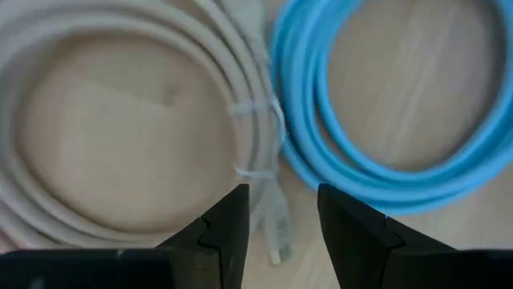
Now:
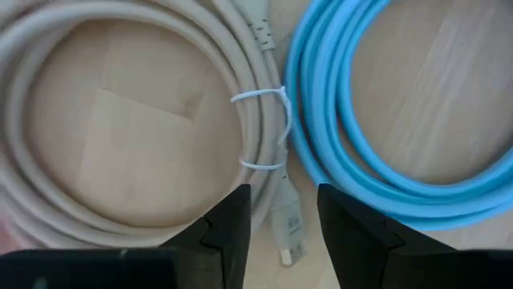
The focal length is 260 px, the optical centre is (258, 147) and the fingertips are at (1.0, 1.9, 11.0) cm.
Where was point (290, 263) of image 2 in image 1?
[279, 263]
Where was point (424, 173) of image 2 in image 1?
[396, 161]
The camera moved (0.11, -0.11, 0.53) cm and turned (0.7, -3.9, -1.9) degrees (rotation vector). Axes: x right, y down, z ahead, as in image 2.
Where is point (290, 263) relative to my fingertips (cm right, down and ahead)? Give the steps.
In image 1: (279, 263)
Lens distortion: small
With the camera's turn undone = (279, 263) rotated by (-0.7, 3.9, 1.9) degrees = (293, 269)
Disparity in y = 269 - 263 = 6 px, too small to triangulate
Depth by eye ≈ 14.0 cm
Right of the camera = (x - centre x) × depth / focal length = (290 - 258) × 14.0 / 260 = 1.7 cm
Down from the camera = (y - centre y) × depth / focal length = (263 - 147) × 14.0 / 260 = 6.2 cm
From the fingertips = (right, down, depth) - fingertips = (1.7, 6.2, 14.0) - (1.0, 1.9, 11.0) = (0.7, 4.3, 3.0) cm
If I closed now, would that point be between the fingertips? no
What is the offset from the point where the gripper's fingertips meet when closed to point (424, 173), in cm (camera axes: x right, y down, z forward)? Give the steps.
In image 1: (396, 161)
Lens distortion: small
With the camera's turn undone = (396, 161) rotated by (-0.7, 3.9, 1.9) degrees = (419, 170)
Disparity in x = 419 - 424 = -5 px, too small to triangulate
Depth by eye ≈ 14.1 cm
Right of the camera = (x - centre x) × depth / focal length = (424 - 258) × 14.1 / 260 = 9.0 cm
Down from the camera = (y - centre y) × depth / focal length = (173 - 147) × 14.1 / 260 = 1.4 cm
From the fingertips = (right, down, depth) - fingertips = (9.0, 1.4, 14.1) - (1.0, 1.9, 11.0) = (8.0, -0.5, 3.1) cm
If I closed now, would that point be between the fingertips? no
